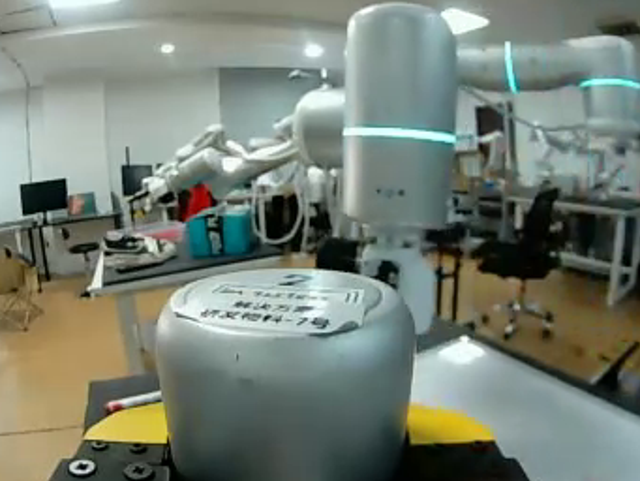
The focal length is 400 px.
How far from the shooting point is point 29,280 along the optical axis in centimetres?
290.7

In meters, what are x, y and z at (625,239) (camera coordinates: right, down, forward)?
(2.715, 0.000, 2.757)

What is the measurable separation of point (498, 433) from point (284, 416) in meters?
0.466

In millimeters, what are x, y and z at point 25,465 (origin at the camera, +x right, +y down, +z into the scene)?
(-1245, 979, 1151)

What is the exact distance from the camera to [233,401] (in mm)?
64

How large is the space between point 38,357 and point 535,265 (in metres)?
3.307

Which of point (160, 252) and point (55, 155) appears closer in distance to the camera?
point (160, 252)

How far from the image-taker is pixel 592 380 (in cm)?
160.4

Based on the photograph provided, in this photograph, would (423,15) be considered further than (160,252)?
No

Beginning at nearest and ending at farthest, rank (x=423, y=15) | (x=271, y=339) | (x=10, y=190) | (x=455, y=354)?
(x=271, y=339)
(x=423, y=15)
(x=455, y=354)
(x=10, y=190)

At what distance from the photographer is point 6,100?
349.5 cm

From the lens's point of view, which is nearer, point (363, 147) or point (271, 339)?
point (271, 339)

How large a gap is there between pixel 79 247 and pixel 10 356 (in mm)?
1520

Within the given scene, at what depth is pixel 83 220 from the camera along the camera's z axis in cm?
392.5

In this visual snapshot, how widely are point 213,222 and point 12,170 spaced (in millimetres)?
4020

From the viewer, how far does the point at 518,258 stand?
224.5cm

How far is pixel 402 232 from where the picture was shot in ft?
1.072

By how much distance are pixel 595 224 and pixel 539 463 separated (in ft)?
11.993

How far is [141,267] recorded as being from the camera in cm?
137.3

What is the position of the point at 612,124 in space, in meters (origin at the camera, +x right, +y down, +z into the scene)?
(0.514, -0.197, 0.534)

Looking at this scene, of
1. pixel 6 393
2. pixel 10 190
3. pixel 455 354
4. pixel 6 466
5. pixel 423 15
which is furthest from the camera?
pixel 10 190

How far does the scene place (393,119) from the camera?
295 mm

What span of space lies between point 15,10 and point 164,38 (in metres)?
1.637
